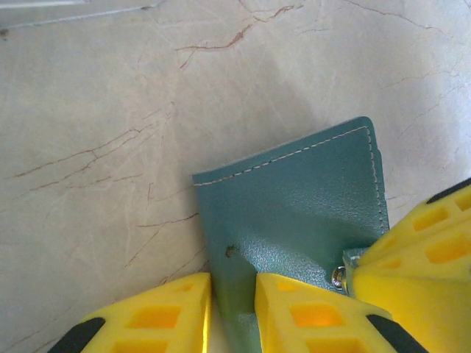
The left-right offset of the card holder at (294, 207) with respect to the end effector is 2.0 centimeters right.
The approach depth from the fingertips to the card holder at (294, 207) is about 1.2 centimeters.
In the gripper's frame, the card holder at (294, 207) sits relative to its pointing line, up or down, at 2.3 centimeters up.
